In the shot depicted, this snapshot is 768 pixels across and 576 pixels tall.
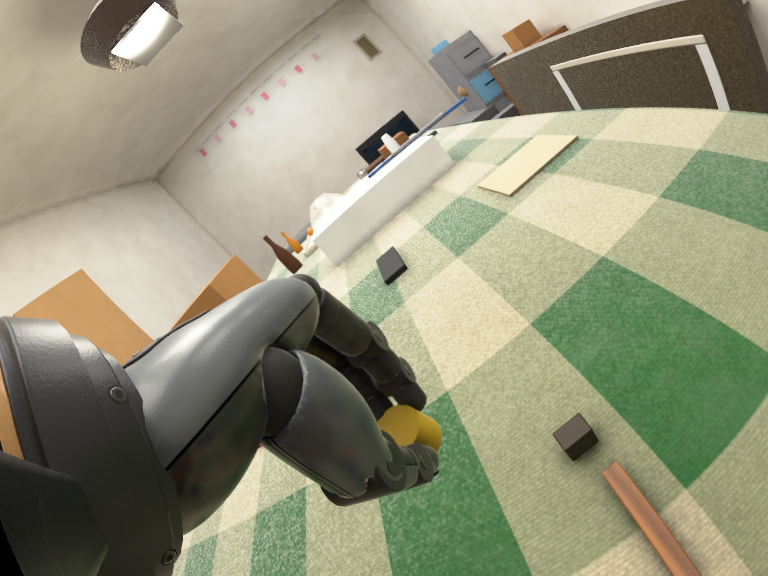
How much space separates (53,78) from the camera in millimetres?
1270

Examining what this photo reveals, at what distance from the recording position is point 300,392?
8.4 cm

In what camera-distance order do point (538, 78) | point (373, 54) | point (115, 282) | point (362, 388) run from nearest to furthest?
point (362, 388) < point (538, 78) < point (115, 282) < point (373, 54)

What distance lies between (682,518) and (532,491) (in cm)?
15.8

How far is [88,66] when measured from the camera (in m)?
1.514

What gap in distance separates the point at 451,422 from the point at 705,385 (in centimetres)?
31.8

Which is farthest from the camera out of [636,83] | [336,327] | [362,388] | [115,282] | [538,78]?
[115,282]

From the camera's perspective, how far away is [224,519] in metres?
0.606

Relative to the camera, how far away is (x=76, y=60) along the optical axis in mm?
1349

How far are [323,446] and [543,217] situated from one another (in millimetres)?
658

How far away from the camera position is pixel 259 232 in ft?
17.790

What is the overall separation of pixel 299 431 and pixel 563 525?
307 millimetres

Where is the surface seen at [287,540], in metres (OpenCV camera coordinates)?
(-0.158, 0.413, 0.452)

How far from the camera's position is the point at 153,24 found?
3.549 ft

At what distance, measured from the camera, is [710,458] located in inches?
7.01

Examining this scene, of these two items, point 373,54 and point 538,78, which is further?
point 373,54

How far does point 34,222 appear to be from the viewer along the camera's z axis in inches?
82.16

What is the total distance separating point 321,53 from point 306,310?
5.752 m

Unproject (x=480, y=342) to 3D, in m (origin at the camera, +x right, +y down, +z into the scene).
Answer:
(0.147, 0.083, 0.515)

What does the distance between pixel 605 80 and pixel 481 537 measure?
198.6 cm

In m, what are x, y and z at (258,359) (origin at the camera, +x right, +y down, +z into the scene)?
(-0.030, 0.017, 0.079)

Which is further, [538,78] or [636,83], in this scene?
[538,78]

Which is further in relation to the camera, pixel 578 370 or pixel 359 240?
pixel 359 240
